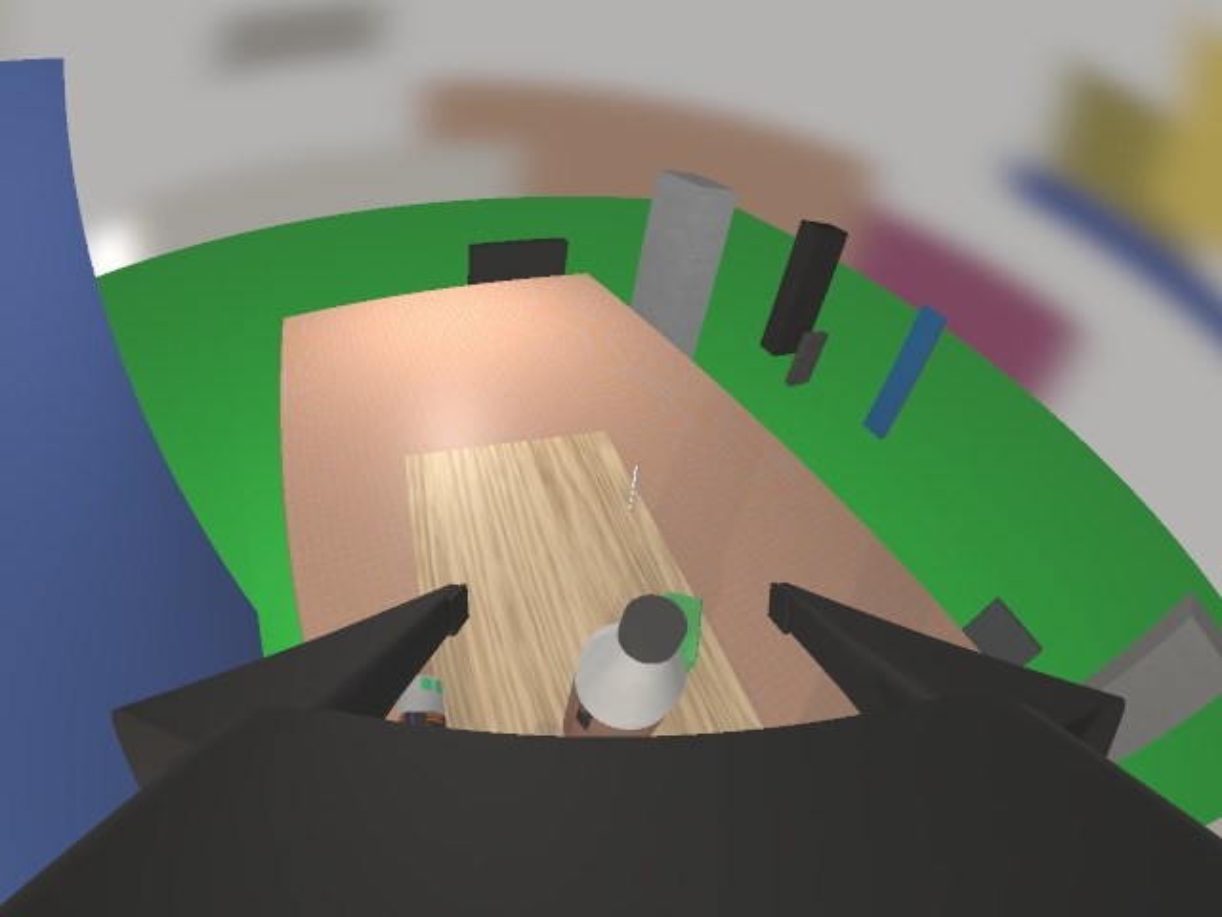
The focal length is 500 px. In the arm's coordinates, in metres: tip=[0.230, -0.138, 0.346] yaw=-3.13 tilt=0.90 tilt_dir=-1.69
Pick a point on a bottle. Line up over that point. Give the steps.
Bottle: at (629, 673)
Spot straight below the gripper: (558, 780)
Offset right in the picture ≈ 0.022 m
Offset up in the picture ≈ 0.025 m
Picture right, in the arm's axes = (cos(yaw), sin(yaw)) = (cos(-3.13), sin(-3.13)) = (-1.000, -0.012)
Picture up, in the arm's axes = (-sin(yaw), cos(yaw)) = (0.012, -1.000)
Move = offset right * picture right + offset up * picture up = 0.022 * (-1.000, -0.012) + 0.025 * (0.012, -1.000) = (-0.022, -0.025) m
Target = tip + move = (0.230, -0.138) + (-0.022, -0.025) = (0.208, -0.163) m
Length of the move = sqrt((-0.022)^2 + (-0.025)^2) = 0.033 m
Lined up to begin with (within 0.02 m)? 0.033 >= 0.02, so no
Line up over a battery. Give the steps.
Battery: at (422, 702)
Spot straight below the gripper: (558, 780)
Offset right in the picture ≈ -0.096 m
Offset up in the picture ≈ 0.038 m
Picture right, in the arm's axes = (cos(yaw), sin(yaw)) = (cos(-3.13), sin(-3.13)) = (-1.000, -0.012)
Picture up, in the arm's axes = (-sin(yaw), cos(yaw)) = (0.012, -1.000)
Move = offset right * picture right + offset up * picture up = -0.096 * (-1.000, -0.012) + 0.038 * (0.012, -1.000) = (0.096, -0.037) m
Target = tip + move = (0.230, -0.138) + (0.096, -0.037) = (0.326, -0.175) m
Length of the move = sqrt(0.096^2 + (-0.037)^2) = 0.103 m
Lined up to begin with (within 0.02 m)? 0.103 >= 0.02, so no
